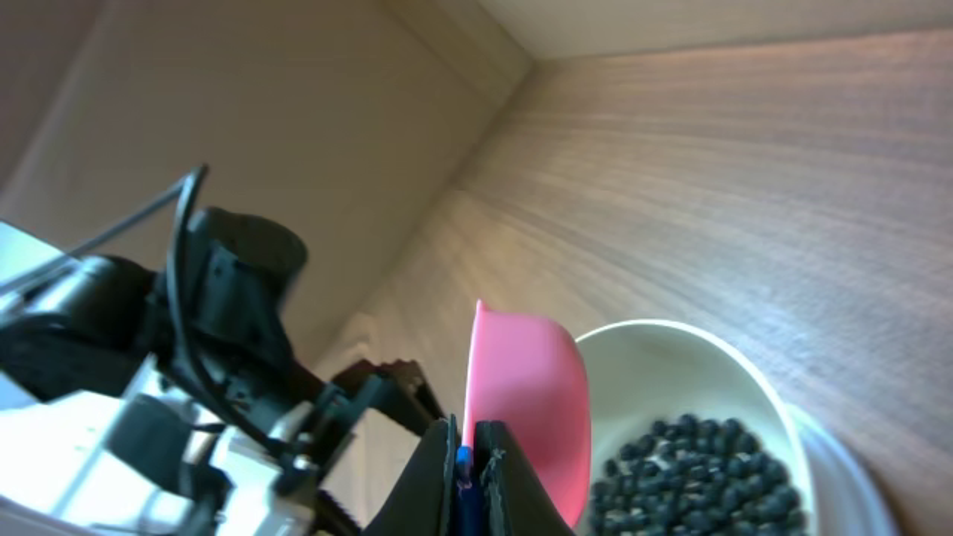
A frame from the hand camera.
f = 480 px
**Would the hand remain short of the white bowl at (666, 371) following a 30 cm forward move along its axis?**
nope

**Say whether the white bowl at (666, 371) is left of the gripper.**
nope

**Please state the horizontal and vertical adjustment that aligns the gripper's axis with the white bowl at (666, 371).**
10.2 cm to the right and 8.5 cm down

